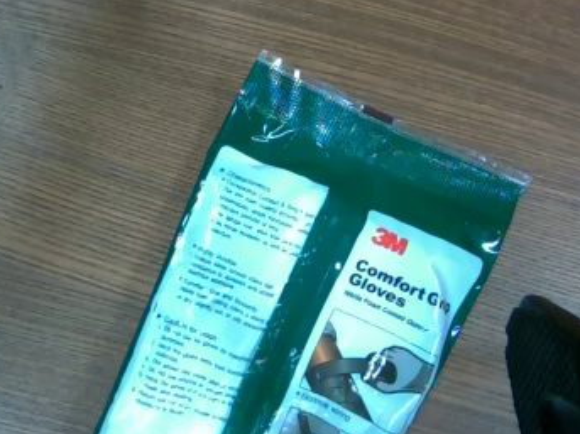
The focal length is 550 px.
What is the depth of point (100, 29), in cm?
25.6
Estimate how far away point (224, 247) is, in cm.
23.9
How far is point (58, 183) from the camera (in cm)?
25.1
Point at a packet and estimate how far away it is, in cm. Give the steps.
Pixel: (347, 220)
Edge pixels: (174, 242), (441, 367)
Apparent size = √((441 − 174)² + (367 − 242)²) = 295 px
Actual size ≈ 13.2 cm
Distance from the camera = focal length × actual size / apparent size = 550 × 13.2 / 295 = 24.6 cm
